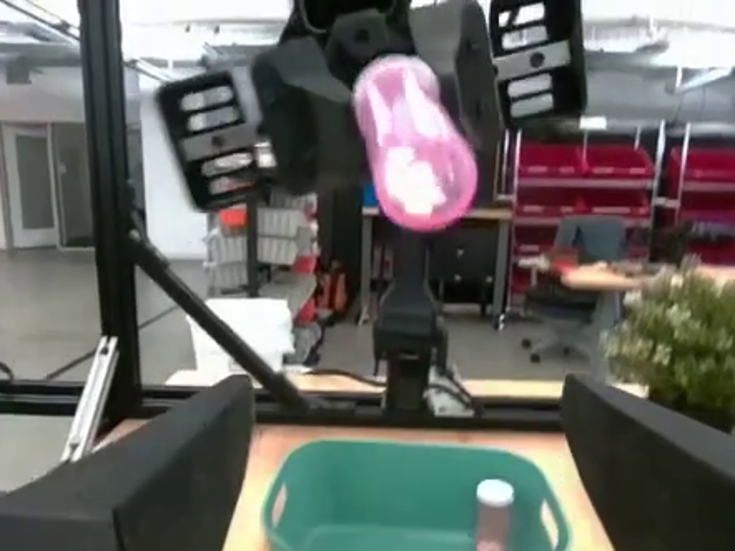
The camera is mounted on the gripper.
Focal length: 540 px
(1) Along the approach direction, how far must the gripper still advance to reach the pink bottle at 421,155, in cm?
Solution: 4.3 centimetres
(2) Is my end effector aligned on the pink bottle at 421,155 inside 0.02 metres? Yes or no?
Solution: no
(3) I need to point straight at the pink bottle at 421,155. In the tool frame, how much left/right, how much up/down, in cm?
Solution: 0.6 centimetres to the right, then 4.3 centimetres up
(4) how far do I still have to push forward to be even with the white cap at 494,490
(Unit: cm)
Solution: 24.3 centimetres
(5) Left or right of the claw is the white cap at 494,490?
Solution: right
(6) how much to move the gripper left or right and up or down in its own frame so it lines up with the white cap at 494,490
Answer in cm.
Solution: 9.7 centimetres to the right, then 22.7 centimetres down
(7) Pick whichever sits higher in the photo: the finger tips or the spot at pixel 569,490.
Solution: the finger tips
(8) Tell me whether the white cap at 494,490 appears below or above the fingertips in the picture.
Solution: below
